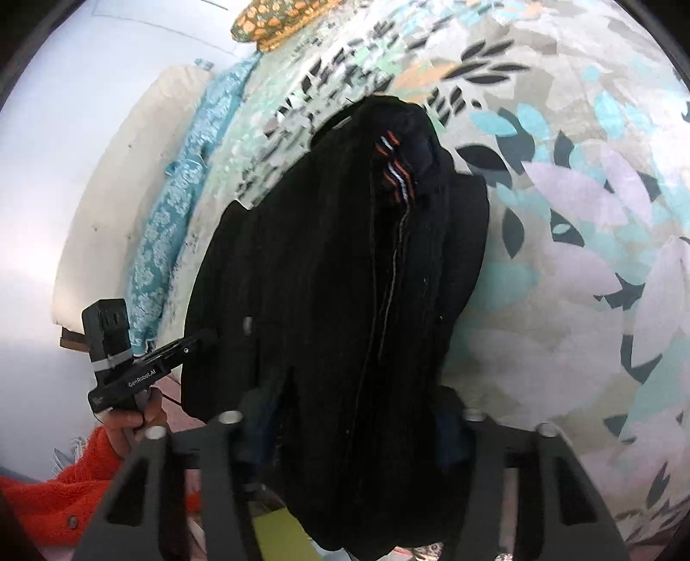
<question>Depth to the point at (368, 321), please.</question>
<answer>~105 millimetres</answer>
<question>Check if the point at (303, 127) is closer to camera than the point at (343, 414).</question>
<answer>no</answer>
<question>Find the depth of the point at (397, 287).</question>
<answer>~107 millimetres</answer>
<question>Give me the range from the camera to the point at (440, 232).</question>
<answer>~103 millimetres</answer>
